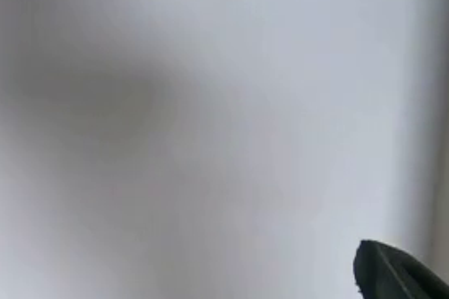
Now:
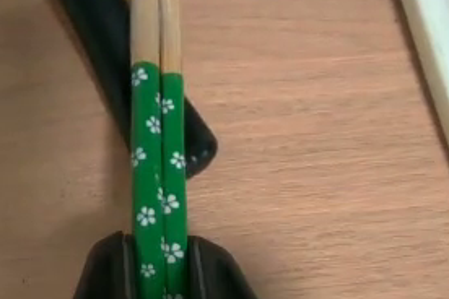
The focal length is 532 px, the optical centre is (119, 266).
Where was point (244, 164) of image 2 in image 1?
out of view
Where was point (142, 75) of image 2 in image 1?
out of view
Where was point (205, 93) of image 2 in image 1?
out of view
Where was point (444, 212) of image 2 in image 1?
out of view
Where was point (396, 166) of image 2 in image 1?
out of view
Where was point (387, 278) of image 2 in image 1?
out of view
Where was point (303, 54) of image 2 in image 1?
out of view
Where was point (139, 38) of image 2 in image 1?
out of view
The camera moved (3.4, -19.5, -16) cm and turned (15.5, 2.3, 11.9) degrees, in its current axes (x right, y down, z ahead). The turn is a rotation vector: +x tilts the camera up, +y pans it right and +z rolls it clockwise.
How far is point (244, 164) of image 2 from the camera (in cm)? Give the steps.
In image 1: out of view, so can't triangulate
Depth ≈ 15.8 cm
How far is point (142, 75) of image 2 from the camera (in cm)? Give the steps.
In image 1: out of view, so can't triangulate
Depth ≈ 13.8 cm
